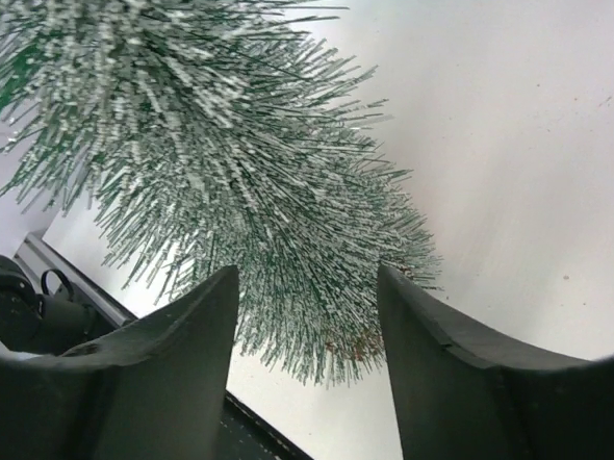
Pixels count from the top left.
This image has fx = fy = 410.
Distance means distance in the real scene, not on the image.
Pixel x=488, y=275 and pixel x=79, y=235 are 56.6 centimeters apart.
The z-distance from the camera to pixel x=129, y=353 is 7.5 centimeters.
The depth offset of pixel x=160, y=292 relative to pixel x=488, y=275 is 17.2 centimeters.
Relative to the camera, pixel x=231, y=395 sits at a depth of 34.3 centimeters.
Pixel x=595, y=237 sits 25.0 centimeters from the camera.
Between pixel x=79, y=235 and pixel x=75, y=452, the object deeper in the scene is pixel x=79, y=235.
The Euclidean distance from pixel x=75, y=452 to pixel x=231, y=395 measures 31.1 centimeters.
